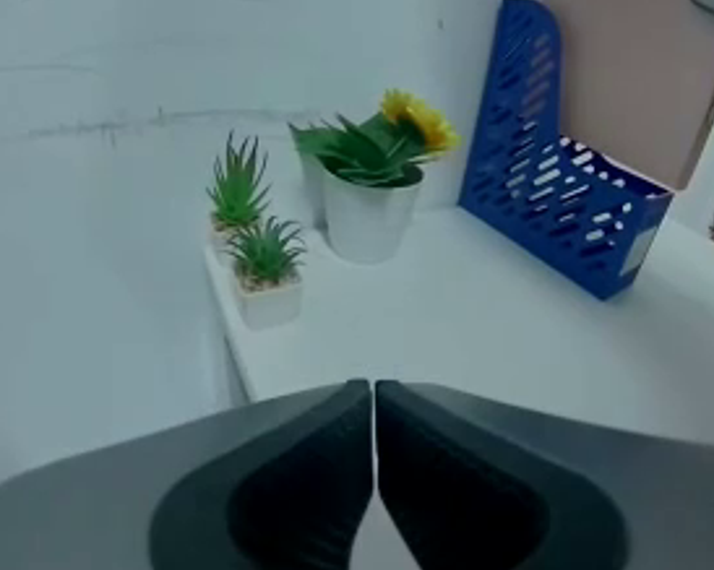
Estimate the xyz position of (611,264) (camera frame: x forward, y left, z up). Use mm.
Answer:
(391, -278, 13)

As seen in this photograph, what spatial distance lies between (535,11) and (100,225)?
1.810 feet

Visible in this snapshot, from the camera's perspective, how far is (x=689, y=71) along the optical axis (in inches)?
10.79

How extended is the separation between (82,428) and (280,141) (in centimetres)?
46.8

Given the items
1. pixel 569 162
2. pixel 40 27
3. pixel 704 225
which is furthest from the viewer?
pixel 704 225

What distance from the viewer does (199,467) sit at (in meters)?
0.072

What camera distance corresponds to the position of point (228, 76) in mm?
330

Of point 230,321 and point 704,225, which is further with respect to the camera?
point 704,225

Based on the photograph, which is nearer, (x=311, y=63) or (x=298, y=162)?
(x=311, y=63)

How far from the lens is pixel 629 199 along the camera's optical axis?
35.5cm

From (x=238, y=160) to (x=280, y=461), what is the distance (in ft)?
1.048

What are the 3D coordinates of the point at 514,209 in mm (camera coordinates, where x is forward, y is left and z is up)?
(484, -206, 93)

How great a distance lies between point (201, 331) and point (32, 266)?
20.9 cm

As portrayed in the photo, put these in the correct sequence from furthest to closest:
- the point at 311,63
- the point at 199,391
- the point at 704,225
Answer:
the point at 704,225
the point at 199,391
the point at 311,63

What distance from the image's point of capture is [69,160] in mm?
305

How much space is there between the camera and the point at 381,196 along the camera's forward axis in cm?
36.2

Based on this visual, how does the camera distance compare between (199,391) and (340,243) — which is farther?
(199,391)

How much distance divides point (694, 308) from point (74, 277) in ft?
2.381

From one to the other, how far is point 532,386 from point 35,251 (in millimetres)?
478

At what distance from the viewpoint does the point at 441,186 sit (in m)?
0.541

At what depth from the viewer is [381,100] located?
420 mm

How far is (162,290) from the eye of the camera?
427 millimetres

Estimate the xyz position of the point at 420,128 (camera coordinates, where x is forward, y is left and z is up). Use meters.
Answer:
(0.364, -0.064, 0.154)
